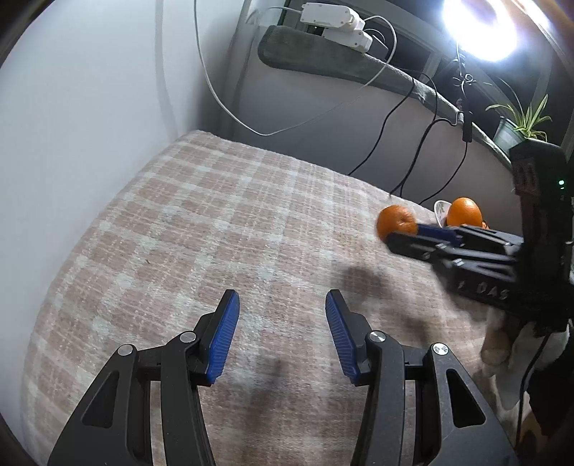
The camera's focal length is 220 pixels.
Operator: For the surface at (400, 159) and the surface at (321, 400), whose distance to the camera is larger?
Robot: The surface at (400, 159), by depth.
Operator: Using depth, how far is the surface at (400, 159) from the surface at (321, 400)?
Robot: 45.7 cm or so.
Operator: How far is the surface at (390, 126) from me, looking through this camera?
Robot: 35.7 cm from the camera.
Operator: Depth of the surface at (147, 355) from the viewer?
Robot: The surface at (147, 355) sits about 6.5 cm away.
